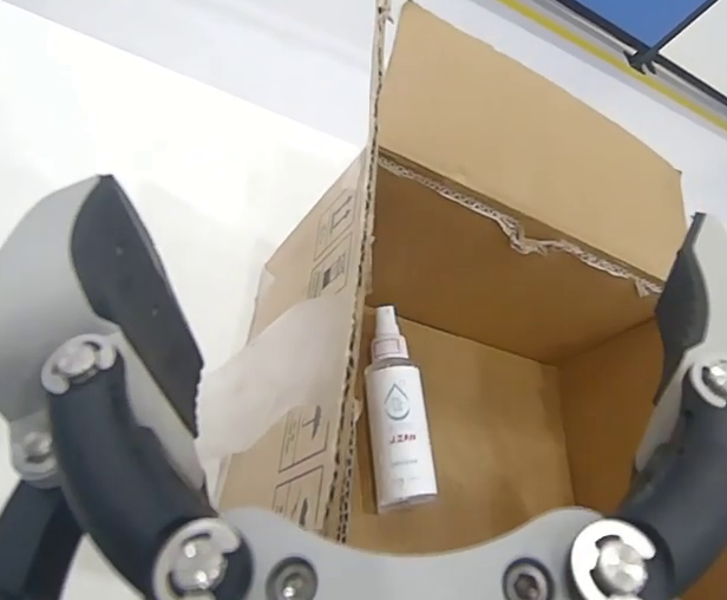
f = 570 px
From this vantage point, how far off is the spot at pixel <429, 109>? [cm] 34.3 cm.
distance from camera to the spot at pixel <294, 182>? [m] Depth: 0.493 m.
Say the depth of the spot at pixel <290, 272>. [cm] 36.7 cm or so.
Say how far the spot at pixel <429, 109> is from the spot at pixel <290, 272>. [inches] Around 5.4 in.
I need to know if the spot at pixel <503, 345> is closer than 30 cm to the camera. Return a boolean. False
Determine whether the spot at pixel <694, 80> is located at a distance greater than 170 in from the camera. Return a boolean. False
